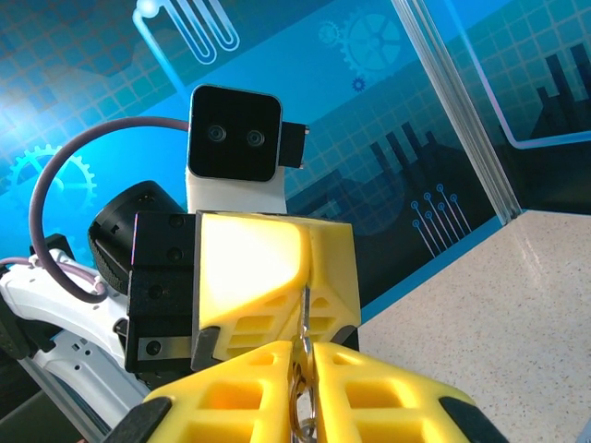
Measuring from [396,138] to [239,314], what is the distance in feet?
2.577

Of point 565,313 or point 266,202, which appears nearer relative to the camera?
point 266,202

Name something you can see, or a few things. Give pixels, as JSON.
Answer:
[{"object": "key", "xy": [300, 382]}]

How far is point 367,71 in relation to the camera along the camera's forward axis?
78.4cm

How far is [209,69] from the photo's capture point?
729mm

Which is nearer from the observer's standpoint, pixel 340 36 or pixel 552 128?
pixel 552 128

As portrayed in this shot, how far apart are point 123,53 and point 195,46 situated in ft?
0.455

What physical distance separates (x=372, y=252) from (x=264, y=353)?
76.6 centimetres

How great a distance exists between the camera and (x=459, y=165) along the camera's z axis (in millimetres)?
842

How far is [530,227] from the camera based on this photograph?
72.7cm

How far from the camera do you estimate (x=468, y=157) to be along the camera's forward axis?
33.05 inches

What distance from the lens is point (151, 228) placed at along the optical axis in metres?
0.154

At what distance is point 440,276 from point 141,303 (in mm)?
705

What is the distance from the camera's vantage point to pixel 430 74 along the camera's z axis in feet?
2.622

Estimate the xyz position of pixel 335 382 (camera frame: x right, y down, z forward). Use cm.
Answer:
(0.7, 3.0, 6.9)

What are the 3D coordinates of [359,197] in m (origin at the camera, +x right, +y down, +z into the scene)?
(0.140, -0.063, 0.808)

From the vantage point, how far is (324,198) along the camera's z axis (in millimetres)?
795

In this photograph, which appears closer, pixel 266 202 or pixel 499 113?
pixel 266 202
